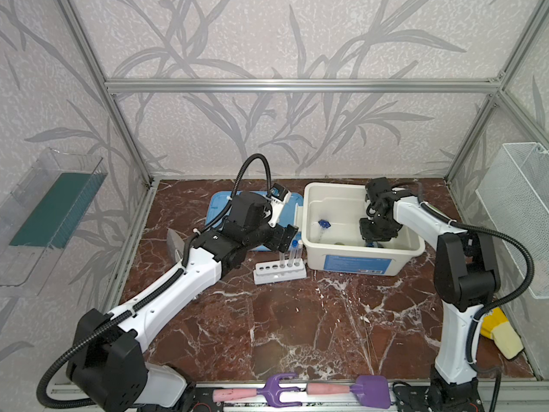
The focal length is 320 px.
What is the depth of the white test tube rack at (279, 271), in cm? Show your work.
True span ≈ 16.2 cm
Opposite edges: (252, 274), (306, 268)
Span in the image = √((306 - 252)² + (274 - 268)²) = 54 px
Distance from the camera = focal length · true span / span in the image = 320 · 16.2 / 54 = 96.0 cm
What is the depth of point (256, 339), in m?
0.862
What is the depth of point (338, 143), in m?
1.181
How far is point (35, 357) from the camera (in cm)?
73.8
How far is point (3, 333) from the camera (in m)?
0.651
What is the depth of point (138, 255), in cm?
102.8
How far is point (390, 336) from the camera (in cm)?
86.5
